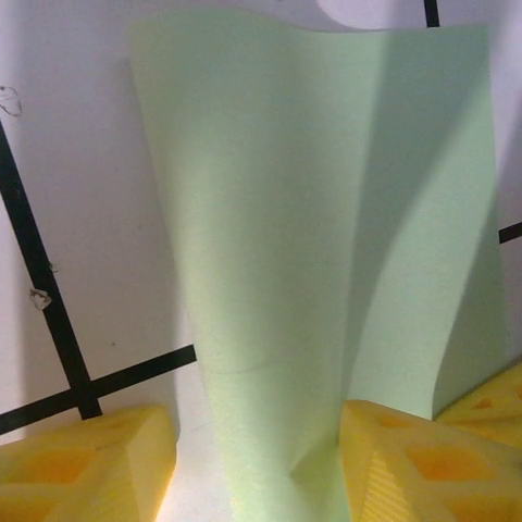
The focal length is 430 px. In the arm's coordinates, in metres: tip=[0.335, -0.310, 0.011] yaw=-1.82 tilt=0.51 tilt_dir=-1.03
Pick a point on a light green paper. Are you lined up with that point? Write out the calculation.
Light green paper: at (324, 160)
Spot straight below the gripper: (244, 416)
Gap right in the picture ≈ 0.018 m
Gap up in the picture ≈ 0.057 m
Picture right, in the arm's axes = (cos(yaw), sin(yaw)) = (cos(-1.82), sin(-1.82)) = (-0.247, -0.969)
Picture up, in the arm's axes = (-sin(yaw), cos(yaw)) = (0.969, -0.247)
Move = gap right · picture right + gap up · picture up = 0.018 · (-0.247, -0.969) + 0.057 · (0.969, -0.247) = (0.051, -0.032) m
Goal = tip + move = (0.335, -0.310) + (0.051, -0.032) = (0.386, -0.342) m
Length of the move = √(0.051² + (-0.032)²) = 0.060 m
Lined up (within 0.02 m)? 0.060 ≥ 0.02, so no
